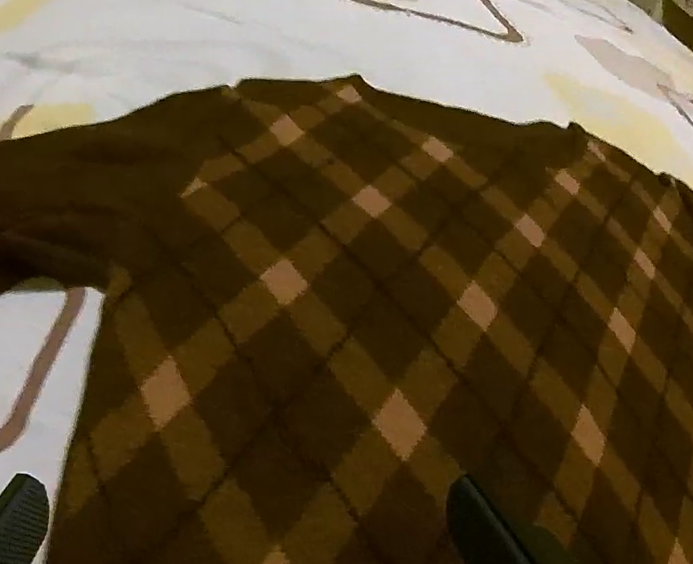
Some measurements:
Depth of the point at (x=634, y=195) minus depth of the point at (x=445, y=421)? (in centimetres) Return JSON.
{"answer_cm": 14.1}

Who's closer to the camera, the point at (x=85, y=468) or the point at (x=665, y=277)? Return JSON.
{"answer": "point at (x=85, y=468)"}

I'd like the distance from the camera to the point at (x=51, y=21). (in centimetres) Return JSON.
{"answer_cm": 40.6}

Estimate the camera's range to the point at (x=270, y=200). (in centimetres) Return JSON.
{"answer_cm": 23.2}

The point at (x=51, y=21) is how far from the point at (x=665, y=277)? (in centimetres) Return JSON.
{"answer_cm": 58.6}

